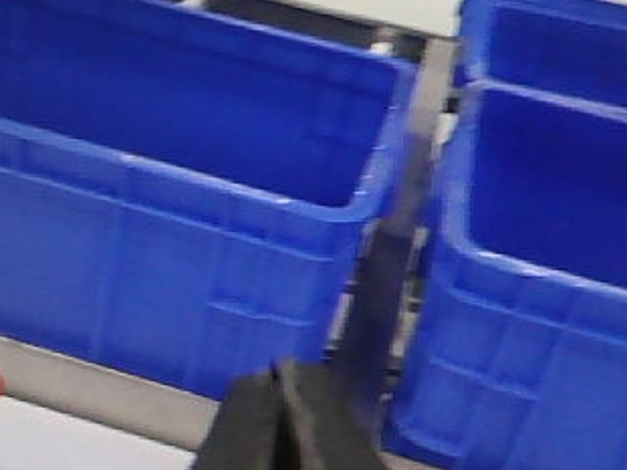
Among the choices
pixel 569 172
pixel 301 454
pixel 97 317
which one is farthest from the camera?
pixel 569 172

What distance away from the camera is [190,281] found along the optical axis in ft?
1.989

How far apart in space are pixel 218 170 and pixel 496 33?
1.325 feet

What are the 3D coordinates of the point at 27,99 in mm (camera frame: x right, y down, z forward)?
(-262, -124, 893)

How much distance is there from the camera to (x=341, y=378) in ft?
2.232

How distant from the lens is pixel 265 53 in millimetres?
851

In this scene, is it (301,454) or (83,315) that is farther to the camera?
(83,315)

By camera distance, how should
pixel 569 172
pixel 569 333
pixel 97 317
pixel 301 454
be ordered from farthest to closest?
pixel 569 172 → pixel 97 317 → pixel 569 333 → pixel 301 454

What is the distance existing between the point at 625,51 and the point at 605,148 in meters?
0.318

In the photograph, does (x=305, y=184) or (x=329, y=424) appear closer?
(x=329, y=424)

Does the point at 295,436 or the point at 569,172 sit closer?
the point at 295,436

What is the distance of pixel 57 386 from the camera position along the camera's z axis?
0.642 m

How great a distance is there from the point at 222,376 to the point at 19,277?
5.68 inches

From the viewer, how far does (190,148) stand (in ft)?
2.918

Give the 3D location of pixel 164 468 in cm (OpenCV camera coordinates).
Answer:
(-9.1, 14.2, 61.3)

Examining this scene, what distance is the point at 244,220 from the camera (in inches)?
22.81

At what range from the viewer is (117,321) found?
0.629m

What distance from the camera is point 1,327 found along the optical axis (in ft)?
2.129

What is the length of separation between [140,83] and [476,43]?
330 mm

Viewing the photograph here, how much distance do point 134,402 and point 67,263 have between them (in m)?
0.099

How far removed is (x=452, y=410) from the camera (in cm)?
61.6

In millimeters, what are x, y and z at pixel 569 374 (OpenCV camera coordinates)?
(146, 79, 587)

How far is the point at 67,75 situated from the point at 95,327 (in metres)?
0.332
